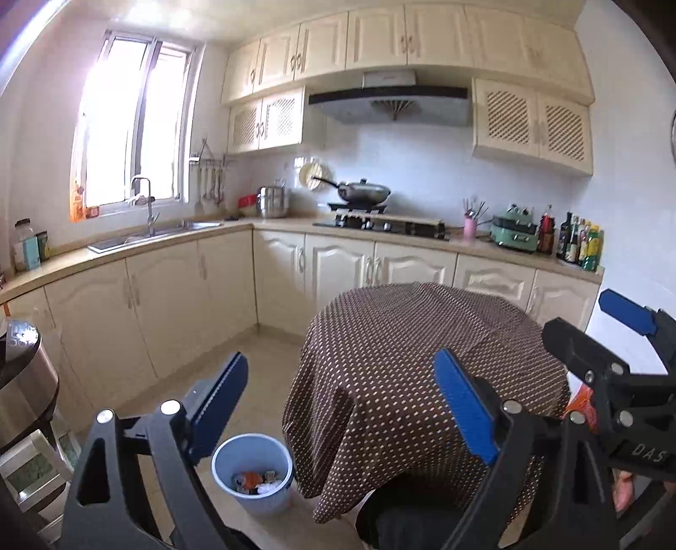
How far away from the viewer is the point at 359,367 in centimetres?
38.7

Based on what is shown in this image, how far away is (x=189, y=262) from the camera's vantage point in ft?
3.80

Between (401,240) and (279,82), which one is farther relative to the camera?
(279,82)

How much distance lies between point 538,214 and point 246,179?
2273mm

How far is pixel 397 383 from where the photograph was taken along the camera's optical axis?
1.135ft

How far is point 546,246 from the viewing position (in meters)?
1.14

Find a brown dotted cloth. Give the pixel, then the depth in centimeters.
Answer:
(402, 338), 47.3 centimeters

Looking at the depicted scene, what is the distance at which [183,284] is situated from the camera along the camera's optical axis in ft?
3.76

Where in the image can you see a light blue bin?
(270, 501)

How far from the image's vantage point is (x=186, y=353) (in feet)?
3.97

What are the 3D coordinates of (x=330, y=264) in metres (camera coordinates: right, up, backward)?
(-0.054, 0.098, -1.391)

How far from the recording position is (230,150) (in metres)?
1.79

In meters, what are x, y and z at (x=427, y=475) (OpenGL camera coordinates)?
(0.156, -0.345, -0.355)

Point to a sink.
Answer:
[156,236]

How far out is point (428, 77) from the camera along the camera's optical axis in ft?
3.58

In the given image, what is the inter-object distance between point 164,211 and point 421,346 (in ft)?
5.83

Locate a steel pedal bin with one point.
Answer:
(25,380)

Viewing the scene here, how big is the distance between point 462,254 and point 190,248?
1.31 meters

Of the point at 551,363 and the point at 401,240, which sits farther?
the point at 401,240

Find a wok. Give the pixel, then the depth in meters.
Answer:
(363,193), 1.425 meters

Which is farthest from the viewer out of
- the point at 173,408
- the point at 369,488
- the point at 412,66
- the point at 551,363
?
the point at 412,66

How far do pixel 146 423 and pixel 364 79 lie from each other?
1665 millimetres
